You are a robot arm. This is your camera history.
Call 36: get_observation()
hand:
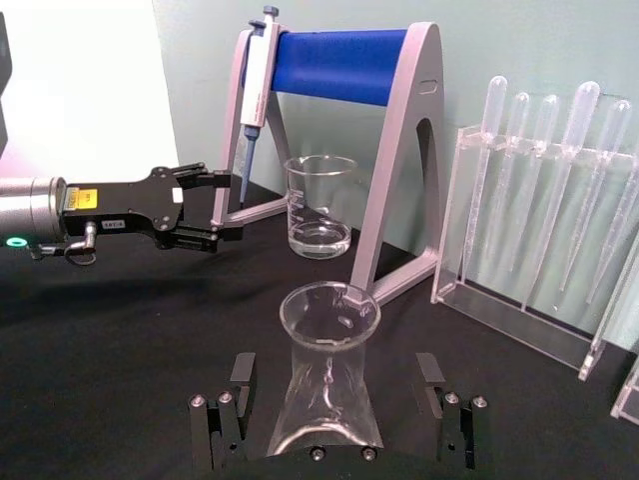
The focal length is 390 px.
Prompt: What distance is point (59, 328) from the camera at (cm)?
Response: 38.7

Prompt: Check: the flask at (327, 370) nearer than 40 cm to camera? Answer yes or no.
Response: yes

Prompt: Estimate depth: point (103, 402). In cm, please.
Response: 30.7

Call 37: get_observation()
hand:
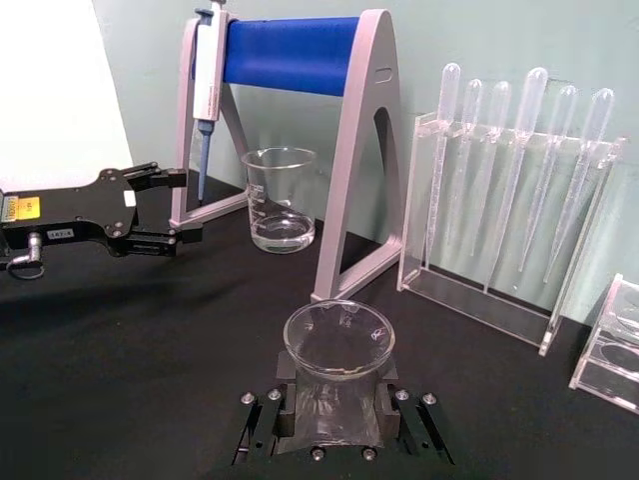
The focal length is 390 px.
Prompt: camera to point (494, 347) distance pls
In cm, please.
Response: 35.5

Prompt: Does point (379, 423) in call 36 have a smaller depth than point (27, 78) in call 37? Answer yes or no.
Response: yes

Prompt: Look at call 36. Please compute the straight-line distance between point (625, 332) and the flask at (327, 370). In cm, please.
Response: 34.4

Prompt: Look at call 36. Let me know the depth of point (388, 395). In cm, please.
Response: 31.6

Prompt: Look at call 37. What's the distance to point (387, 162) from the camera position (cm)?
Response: 42.5

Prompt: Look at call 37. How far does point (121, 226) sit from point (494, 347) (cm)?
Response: 33.9

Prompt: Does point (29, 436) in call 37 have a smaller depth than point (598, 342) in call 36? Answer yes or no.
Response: yes

